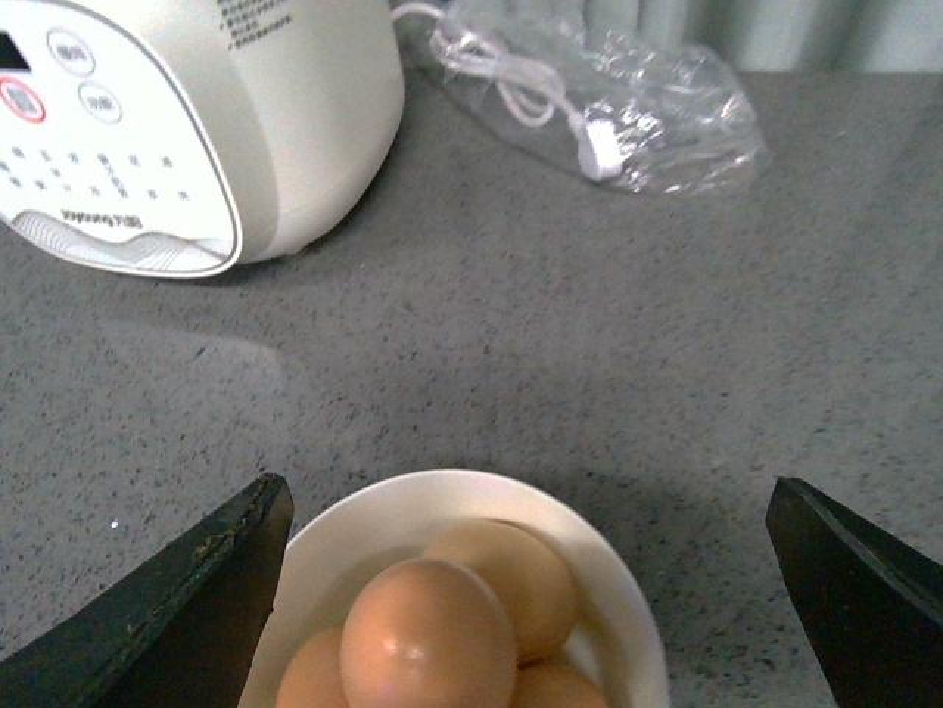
Is the egg near (428, 642) leftward or rightward of the gripper?
[A] right
[B] left
B
how far from the white bowl near (385, 524) are the gripper tips right now
[A] 10.2 cm
[B] 32.3 cm
[C] 18.2 cm
A
